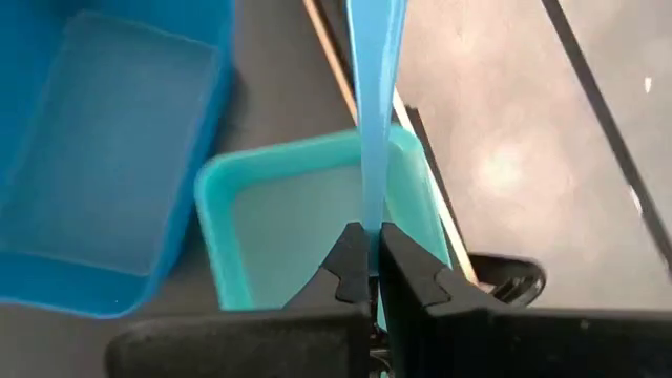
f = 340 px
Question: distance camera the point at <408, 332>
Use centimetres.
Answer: Roughly 7.0 cm.

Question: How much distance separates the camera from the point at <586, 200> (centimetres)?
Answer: Roughly 116.2 cm.

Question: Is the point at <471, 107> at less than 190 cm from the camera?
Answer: Yes.

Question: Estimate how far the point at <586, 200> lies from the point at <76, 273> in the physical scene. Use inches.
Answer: Roughly 55.2 in.

